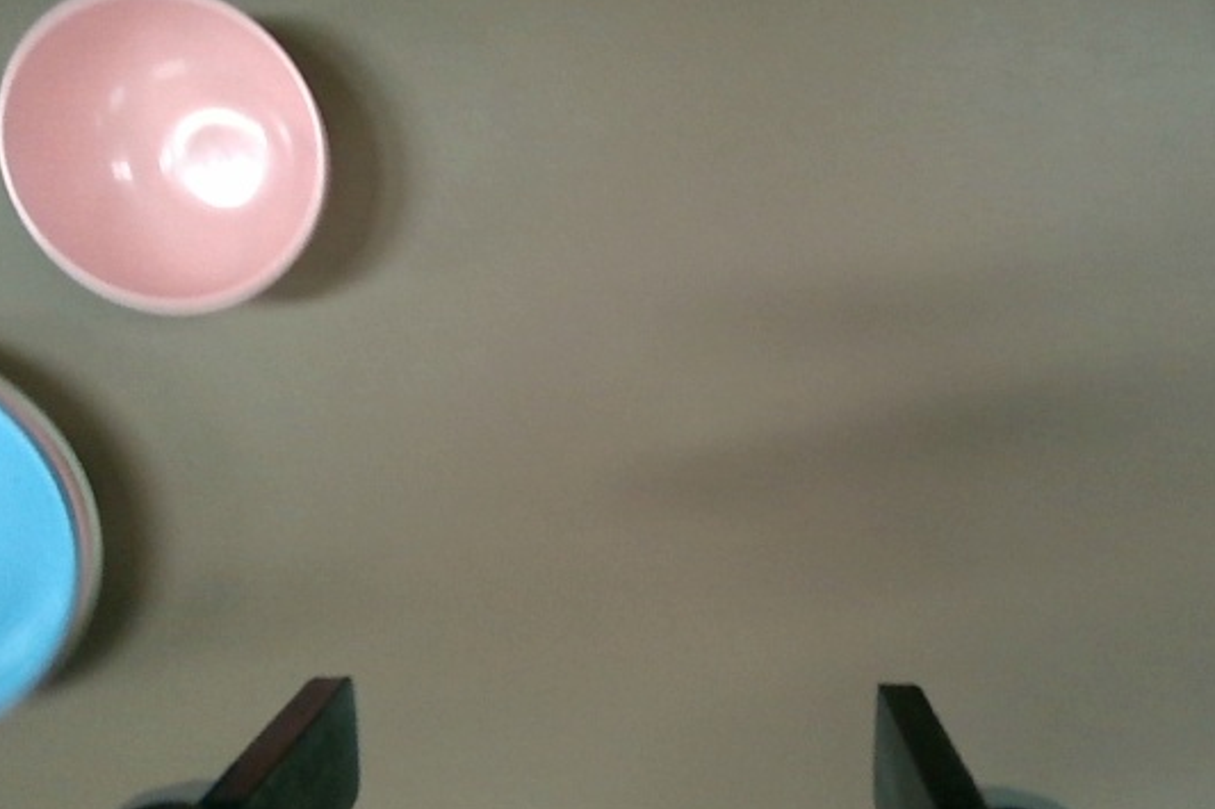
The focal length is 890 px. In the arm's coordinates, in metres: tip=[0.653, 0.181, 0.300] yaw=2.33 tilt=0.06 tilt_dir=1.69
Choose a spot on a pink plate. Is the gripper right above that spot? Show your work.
Pink plate: at (162, 146)
Spot straight below the gripper: (627, 411)
Error right in the image ~ -0.219 m
Error up in the image ~ 0.134 m
Image right, in the arm's axes = (cos(yaw), sin(yaw)) = (cos(2.33), sin(2.33)) = (-0.688, 0.725)
Image up, in the arm's axes = (-sin(yaw), cos(yaw)) = (-0.725, -0.688)
Move = error right * image right + error up * image up = -0.219 * (-0.688, 0.725) + 0.134 * (-0.725, -0.688) = (0.054, -0.251) m
Goal = tip + move = (0.653, 0.181) + (0.054, -0.251) = (0.707, -0.070) m
Distance to move = sqrt(0.054**2 + (-0.251)**2) = 0.257 m
Lined up (within 0.02 m)? 0.257 >= 0.02, so no
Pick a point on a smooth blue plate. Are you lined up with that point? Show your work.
Smooth blue plate: at (10, 518)
Spot straight below the gripper: (627, 411)
Error right in the image ~ -0.307 m
Error up in the image ~ -0.045 m
Image right, in the arm's axes = (cos(yaw), sin(yaw)) = (cos(2.33), sin(2.33)) = (-0.688, 0.725)
Image up, in the arm's axes = (-sin(yaw), cos(yaw)) = (-0.725, -0.688)
Move = error right * image right + error up * image up = -0.307 * (-0.688, 0.725) + (-0.045) * (-0.725, -0.688) = (0.244, -0.192) m
Goal = tip + move = (0.653, 0.181) + (0.244, -0.192) = (0.897, -0.011) m
Distance to move = sqrt(0.244**2 + (-0.192)**2) = 0.310 m
Lined up (within 0.02 m)? 0.310 >= 0.02, so no
